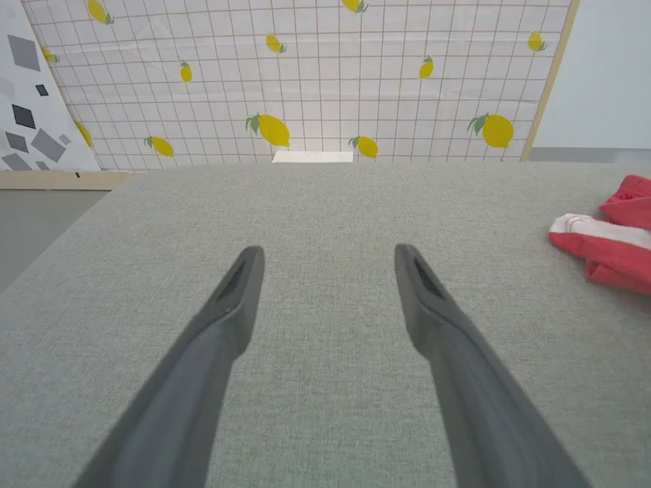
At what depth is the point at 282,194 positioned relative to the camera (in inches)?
13.58

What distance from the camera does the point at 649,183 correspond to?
0.277 meters

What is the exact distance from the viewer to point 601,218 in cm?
29.2

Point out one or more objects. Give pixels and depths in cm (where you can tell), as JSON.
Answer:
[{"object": "small white block", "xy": [311, 156]}, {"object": "lemon-print gridded backdrop", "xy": [325, 82], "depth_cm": 79.7}]

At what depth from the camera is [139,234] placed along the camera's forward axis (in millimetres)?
311

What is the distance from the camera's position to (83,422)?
18.1 cm

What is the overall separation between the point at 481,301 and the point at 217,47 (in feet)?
2.691

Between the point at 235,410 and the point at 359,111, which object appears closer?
the point at 235,410

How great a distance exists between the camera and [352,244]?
277 millimetres

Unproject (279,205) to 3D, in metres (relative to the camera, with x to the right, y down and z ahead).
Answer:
(-0.046, -0.040, 0.329)

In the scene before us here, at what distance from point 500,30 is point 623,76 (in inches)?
19.71

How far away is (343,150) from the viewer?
0.912 meters

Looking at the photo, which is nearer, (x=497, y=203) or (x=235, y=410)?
(x=235, y=410)

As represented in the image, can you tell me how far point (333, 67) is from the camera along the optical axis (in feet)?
2.537

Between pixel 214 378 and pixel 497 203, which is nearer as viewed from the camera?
pixel 214 378

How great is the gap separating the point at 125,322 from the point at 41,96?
40.04 inches

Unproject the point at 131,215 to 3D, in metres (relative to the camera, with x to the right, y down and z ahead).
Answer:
(-0.203, -0.030, 0.339)

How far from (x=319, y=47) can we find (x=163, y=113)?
1.504 feet
